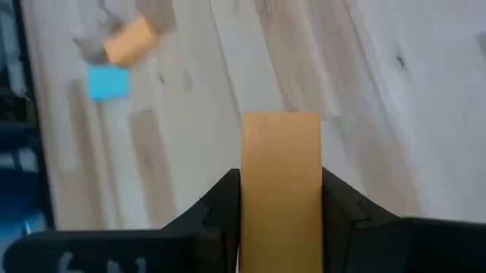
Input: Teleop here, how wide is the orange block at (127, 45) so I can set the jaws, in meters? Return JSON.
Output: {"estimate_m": 0.035}
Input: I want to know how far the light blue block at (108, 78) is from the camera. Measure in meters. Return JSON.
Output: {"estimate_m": 0.278}
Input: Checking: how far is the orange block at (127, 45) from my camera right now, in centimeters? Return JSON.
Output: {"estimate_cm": 27.2}
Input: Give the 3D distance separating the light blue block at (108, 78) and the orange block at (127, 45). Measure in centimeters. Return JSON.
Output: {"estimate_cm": 4.3}
